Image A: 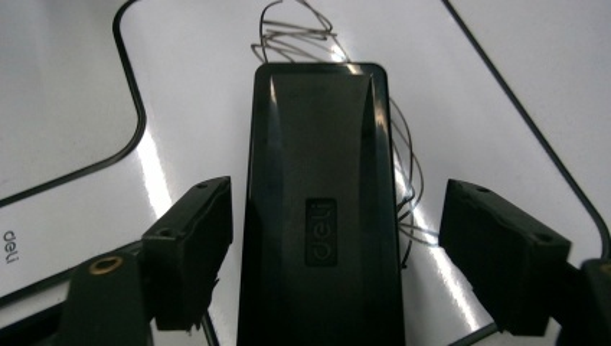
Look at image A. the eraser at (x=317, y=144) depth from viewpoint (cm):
9
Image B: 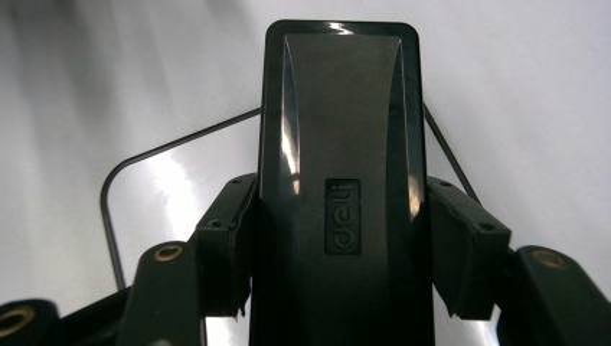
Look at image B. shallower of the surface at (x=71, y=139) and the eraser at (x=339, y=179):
eraser at (x=339, y=179)
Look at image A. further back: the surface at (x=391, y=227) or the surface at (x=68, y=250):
surface at (x=68, y=250)
